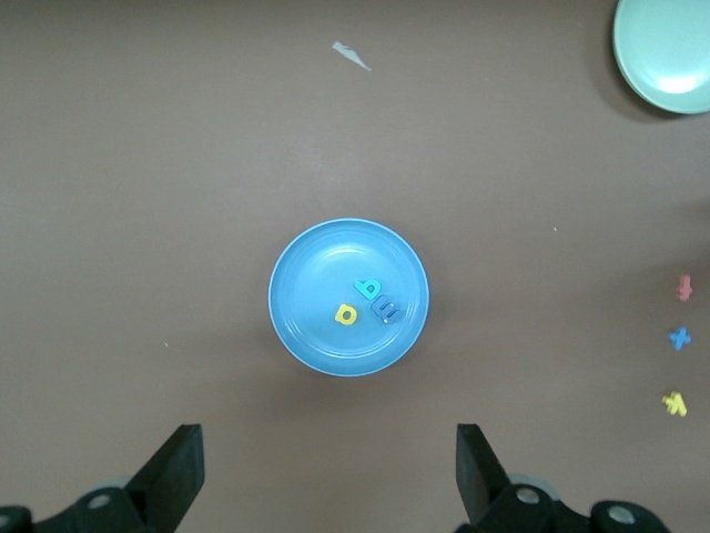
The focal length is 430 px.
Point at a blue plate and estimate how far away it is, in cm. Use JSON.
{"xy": [348, 288], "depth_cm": 55.1}
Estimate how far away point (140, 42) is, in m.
0.51
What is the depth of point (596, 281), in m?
0.58
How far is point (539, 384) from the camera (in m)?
0.58
